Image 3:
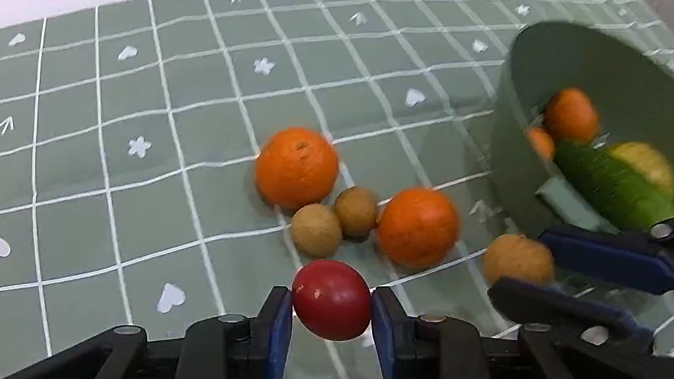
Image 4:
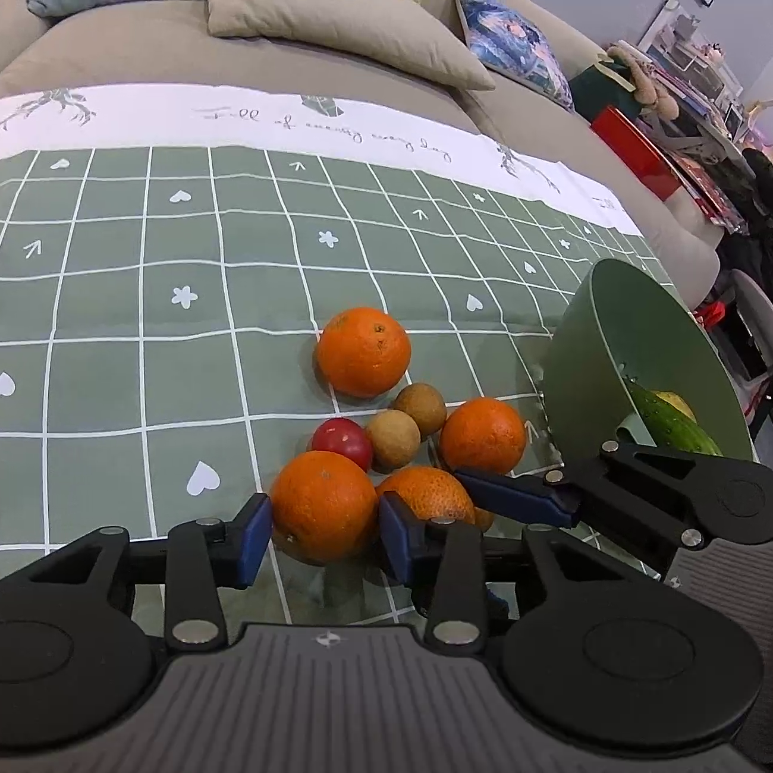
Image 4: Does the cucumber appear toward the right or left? right
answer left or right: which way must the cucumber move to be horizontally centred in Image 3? left
